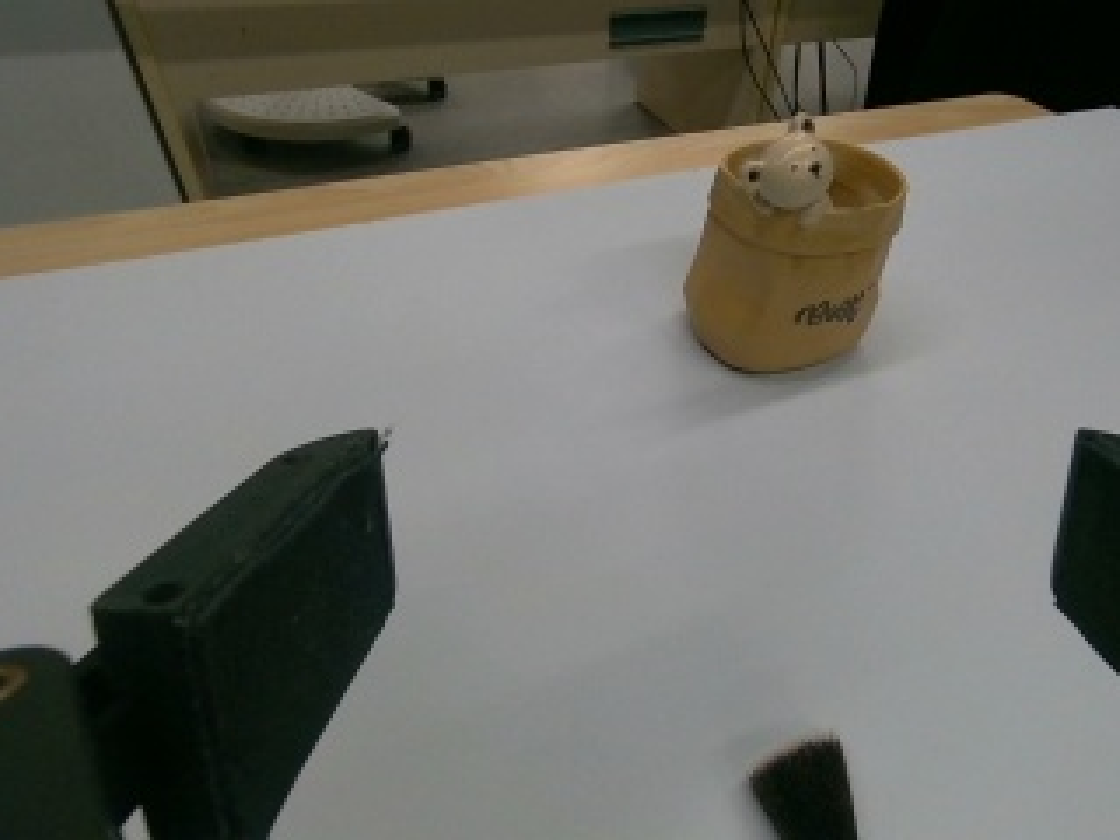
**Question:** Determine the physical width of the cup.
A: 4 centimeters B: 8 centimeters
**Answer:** B

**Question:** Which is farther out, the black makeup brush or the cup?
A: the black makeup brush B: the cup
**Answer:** B

